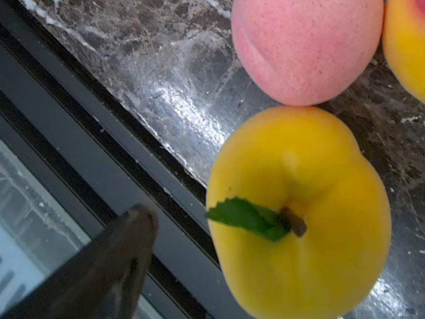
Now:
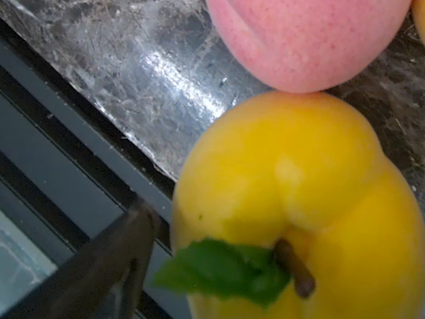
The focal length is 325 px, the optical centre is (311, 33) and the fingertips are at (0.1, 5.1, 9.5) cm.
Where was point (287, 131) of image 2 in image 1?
[290, 130]
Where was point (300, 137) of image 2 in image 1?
[298, 134]
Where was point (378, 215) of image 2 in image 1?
[352, 189]
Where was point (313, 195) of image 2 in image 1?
[308, 173]
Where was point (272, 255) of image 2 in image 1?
[279, 216]
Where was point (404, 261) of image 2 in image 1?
[370, 222]
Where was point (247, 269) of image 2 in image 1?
[261, 221]
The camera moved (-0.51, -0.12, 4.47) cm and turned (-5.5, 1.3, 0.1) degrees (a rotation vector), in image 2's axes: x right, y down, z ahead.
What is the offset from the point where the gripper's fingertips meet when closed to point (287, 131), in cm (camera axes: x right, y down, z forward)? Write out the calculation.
Match in image 1: (290, 130)
Lens distortion: small
Corrected for the turn = (290, 130) rotated by (5.5, -1.3, -0.1) degrees = (283, 97)
Disparity in y = 97 − 131 = -34 px
Pixels from centre = 97 − 33 = 64 px
Depth = (focal length × move down − pixels from centre × move ahead) / disparity = (325 × (-0.12) − 64 × 4.47) / (-34) = (-39 − 286.08) / (-34) = -325.08 / (-34) = 9.6 cm
Right of the camera ≈ -0.7 cm
Down from the camera ≈ 2.7 cm
Offset = (right, down, depth) − fingertips = (-0.7, 2.7, 9.6) − (0.1, 5.1, 9.5) = (-0.8, -2.4, 0.1) cm
If I closed now, would that point be between the fingertips? no
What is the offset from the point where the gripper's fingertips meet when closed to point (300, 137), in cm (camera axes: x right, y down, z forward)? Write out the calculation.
Match in image 1: (298, 134)
Lens distortion: small, but non-square pixels can throw off triangulation
Depth by eye ≈ 9.0 cm
Right of the camera ≈ -0.3 cm
Down from the camera ≈ 2.7 cm
Offset = (right, down, depth) − fingertips = (-0.3, 2.7, 9.0) − (0.1, 5.1, 9.5) = (-0.4, -2.4, -0.5) cm
If I closed now, would that point be between the fingertips? no
